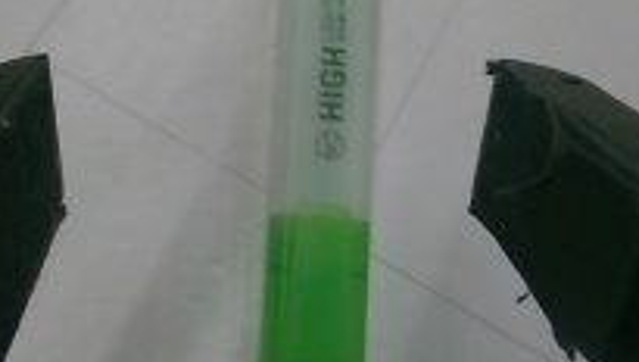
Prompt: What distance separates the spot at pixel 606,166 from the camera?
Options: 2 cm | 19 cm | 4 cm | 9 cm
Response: 9 cm

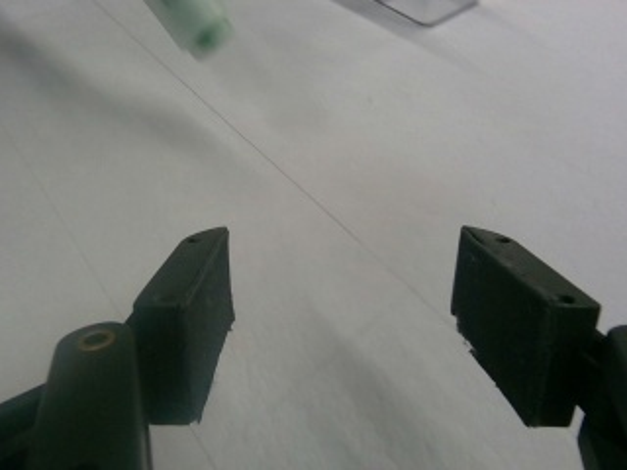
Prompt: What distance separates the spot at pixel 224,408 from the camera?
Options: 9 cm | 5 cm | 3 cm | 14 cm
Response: 14 cm

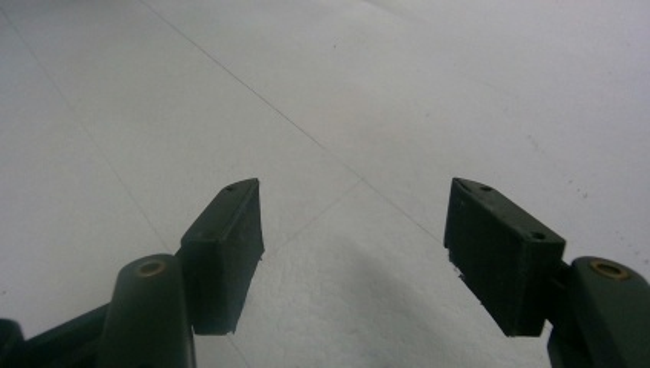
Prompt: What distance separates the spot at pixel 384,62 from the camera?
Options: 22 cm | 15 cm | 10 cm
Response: 22 cm

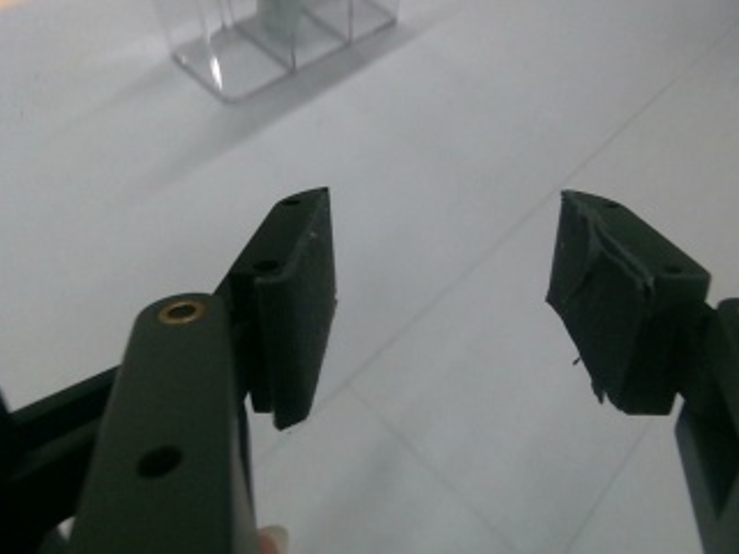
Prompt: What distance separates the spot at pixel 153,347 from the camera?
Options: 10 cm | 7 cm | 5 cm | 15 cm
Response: 7 cm

